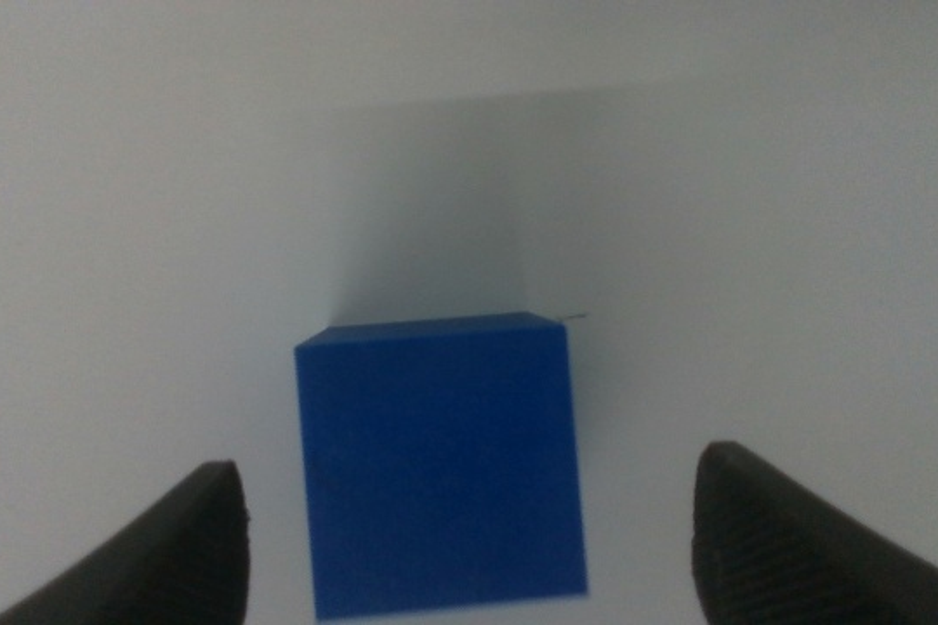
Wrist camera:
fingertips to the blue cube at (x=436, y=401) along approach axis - 0.02 metres
